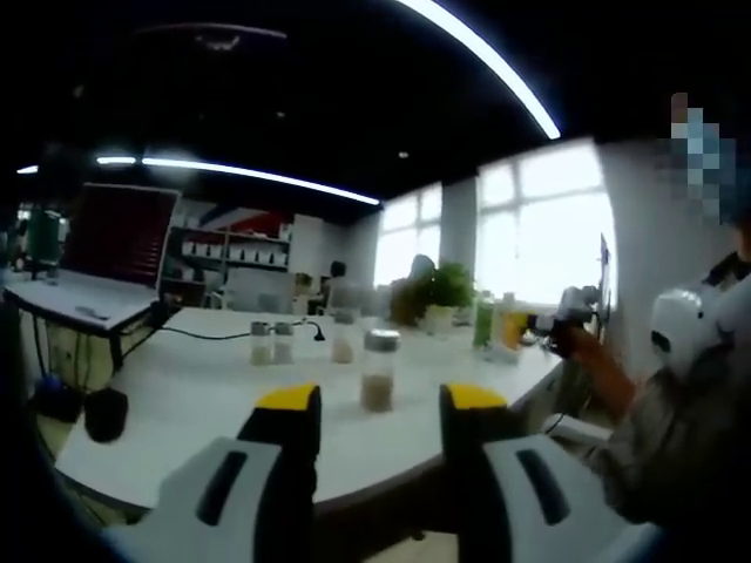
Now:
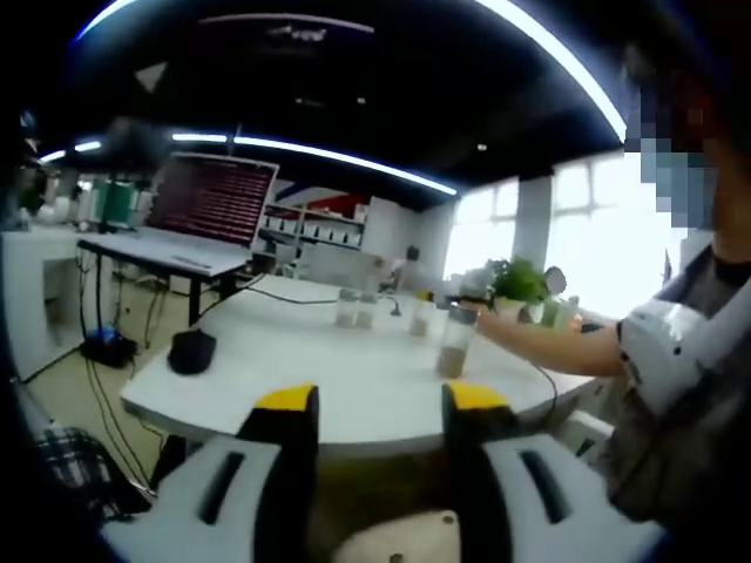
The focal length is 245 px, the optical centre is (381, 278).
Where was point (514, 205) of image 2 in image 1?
[438, 210]
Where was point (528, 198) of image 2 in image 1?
[453, 202]
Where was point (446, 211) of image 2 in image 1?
[371, 222]
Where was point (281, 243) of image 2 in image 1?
[208, 269]
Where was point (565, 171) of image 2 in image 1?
[489, 171]
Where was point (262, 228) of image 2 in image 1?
[189, 255]
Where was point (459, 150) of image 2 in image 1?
[381, 160]
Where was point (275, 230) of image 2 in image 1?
[202, 256]
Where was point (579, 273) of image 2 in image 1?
[510, 269]
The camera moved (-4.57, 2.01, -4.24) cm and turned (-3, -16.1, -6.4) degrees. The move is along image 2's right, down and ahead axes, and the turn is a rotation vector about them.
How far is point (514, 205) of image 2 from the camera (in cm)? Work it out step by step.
In image 1: (438, 210)
Lens distortion: too large to triangulate
Estimated depth ≈ 317.9 cm
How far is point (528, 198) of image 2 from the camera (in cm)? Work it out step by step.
In image 1: (453, 202)
Lens distortion: too large to triangulate
Estimated depth ≈ 287.0 cm
